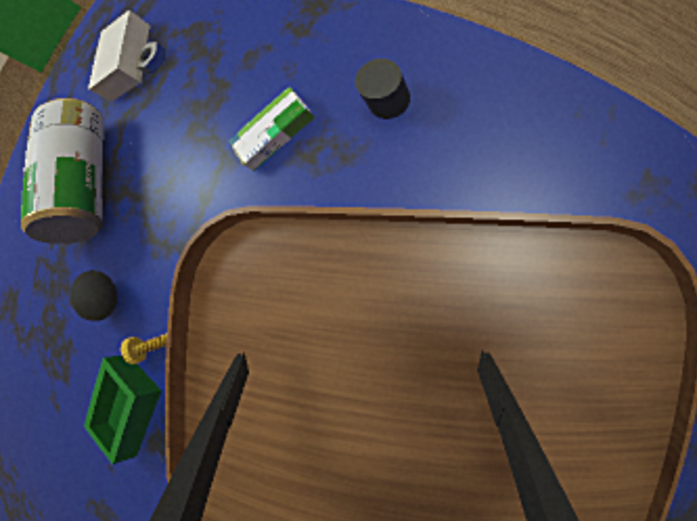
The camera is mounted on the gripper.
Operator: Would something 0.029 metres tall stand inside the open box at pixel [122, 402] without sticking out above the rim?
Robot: No.
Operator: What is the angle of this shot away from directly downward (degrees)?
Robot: 20
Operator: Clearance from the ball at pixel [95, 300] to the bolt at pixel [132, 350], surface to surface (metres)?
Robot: 0.026
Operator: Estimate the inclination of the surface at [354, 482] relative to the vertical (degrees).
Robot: 90
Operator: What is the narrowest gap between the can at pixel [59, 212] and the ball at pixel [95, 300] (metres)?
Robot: 0.037
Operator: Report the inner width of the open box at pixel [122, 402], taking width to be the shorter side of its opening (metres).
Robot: 0.030
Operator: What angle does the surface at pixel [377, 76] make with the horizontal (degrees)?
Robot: 0
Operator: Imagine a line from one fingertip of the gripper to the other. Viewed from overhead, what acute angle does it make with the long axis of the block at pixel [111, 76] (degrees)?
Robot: 80
